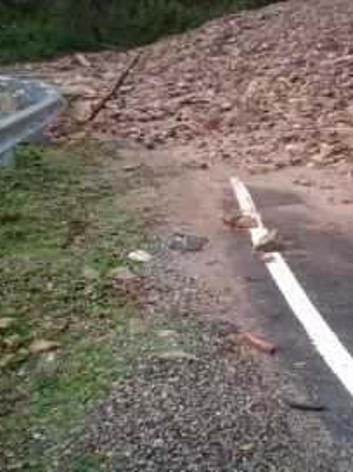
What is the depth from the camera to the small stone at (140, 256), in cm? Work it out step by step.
Opposite edges: (127, 253), (152, 258)
Actual size parallel to the image plane: about 18.6 cm
Size in pixels = sqrt((152 - 127)^2 + (258 - 253)^2) = 25 px
Focal length: about 700 px
Depth = focal length * actual size / size in pixels = 700 * 18.6 / 25 = 520.8 cm
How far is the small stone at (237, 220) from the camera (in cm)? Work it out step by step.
Opposite edges: (222, 221), (256, 221)
Actual size parallel to the image plane: about 29.3 cm
Size in pixels = 256 - 222 = 34 px
Depth = focal length * actual size / size in pixels = 700 * 29.3 / 34 = 603.2 cm
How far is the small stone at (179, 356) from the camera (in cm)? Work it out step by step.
Opposite edges: (156, 354), (196, 357)
Actual size parallel to the image plane: about 20.5 cm
Size in pixels = sqrt((196 - 156)^2 + (357 - 354)^2) = 40 px
Depth = focal length * actual size / size in pixels = 700 * 20.5 / 40 = 358.8 cm
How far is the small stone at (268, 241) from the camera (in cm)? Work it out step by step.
Opposite edges: (254, 245), (282, 245)
Actual size parallel to the image plane: about 21.9 cm
Size in pixels = 282 - 254 = 28 px
Depth = focal length * actual size / size in pixels = 700 * 21.9 / 28 = 547.5 cm
